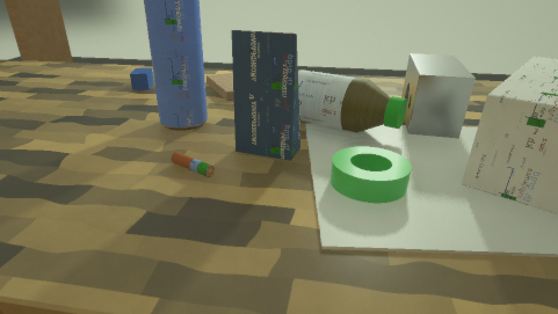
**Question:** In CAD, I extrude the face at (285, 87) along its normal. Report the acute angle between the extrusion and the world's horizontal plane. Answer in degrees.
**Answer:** 0 deg

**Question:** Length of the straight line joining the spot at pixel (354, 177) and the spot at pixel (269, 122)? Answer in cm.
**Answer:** 10 centimetres

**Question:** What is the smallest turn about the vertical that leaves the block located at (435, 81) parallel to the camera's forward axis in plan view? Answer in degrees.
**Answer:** 11 deg

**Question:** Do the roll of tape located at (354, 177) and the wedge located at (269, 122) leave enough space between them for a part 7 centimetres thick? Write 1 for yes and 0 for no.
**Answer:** 0

